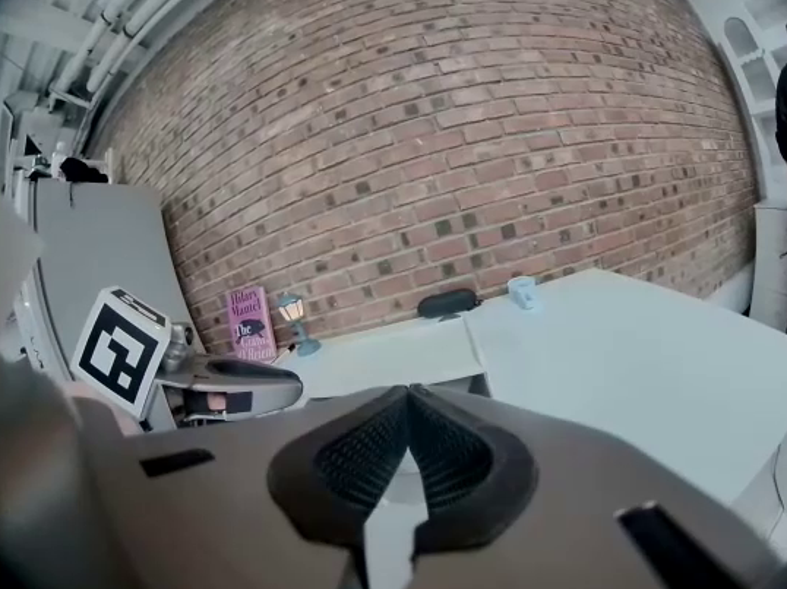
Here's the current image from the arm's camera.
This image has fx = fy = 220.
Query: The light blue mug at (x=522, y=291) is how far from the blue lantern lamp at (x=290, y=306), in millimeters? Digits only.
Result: 605
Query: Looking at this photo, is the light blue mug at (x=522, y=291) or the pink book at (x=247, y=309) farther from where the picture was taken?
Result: pink book
